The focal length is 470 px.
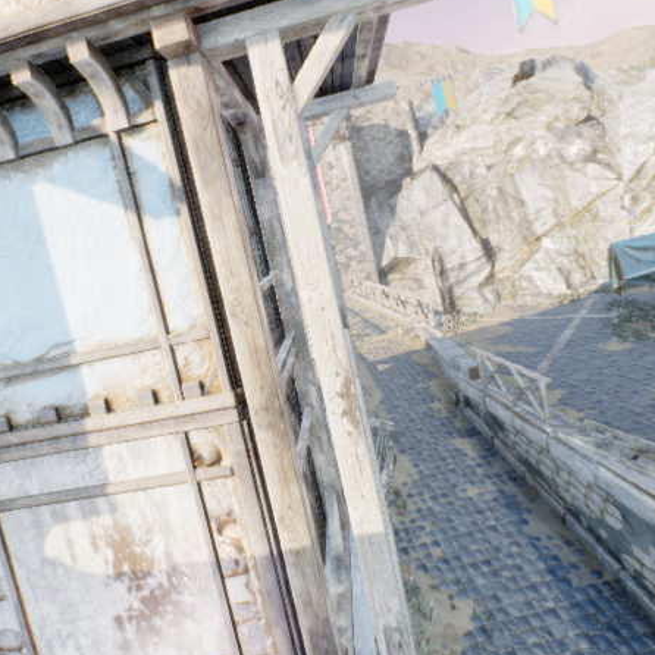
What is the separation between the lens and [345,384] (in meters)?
3.73

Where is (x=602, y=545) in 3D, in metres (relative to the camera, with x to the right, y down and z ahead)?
(5.15, 4.07, 9.99)

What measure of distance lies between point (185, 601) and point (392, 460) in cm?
639

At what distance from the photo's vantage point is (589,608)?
928 centimetres

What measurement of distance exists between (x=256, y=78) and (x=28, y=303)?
269 centimetres

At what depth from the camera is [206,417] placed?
3.96m

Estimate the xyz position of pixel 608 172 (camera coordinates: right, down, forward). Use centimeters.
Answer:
(1716, -972, 3016)

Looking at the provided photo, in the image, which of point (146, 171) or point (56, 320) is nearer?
point (146, 171)

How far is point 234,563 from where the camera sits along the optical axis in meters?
4.28

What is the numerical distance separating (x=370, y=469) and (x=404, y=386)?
44.6 ft

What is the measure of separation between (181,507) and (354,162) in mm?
39685

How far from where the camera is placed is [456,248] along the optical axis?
123ft

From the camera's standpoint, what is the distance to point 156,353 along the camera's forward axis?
12.8ft

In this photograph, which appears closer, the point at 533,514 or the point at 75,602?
the point at 75,602

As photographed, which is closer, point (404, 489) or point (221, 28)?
point (221, 28)

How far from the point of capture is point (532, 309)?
21.5 metres

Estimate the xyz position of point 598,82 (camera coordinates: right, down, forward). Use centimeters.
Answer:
(1869, -1716, 3336)

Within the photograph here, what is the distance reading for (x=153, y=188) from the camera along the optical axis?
3616mm

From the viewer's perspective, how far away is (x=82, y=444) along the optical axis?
159 inches

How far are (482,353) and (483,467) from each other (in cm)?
291

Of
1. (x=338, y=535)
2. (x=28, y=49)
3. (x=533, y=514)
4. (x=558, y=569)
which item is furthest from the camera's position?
(x=533, y=514)

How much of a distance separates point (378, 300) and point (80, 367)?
26.7m

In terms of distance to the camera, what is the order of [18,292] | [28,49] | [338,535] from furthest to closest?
[338,535]
[18,292]
[28,49]
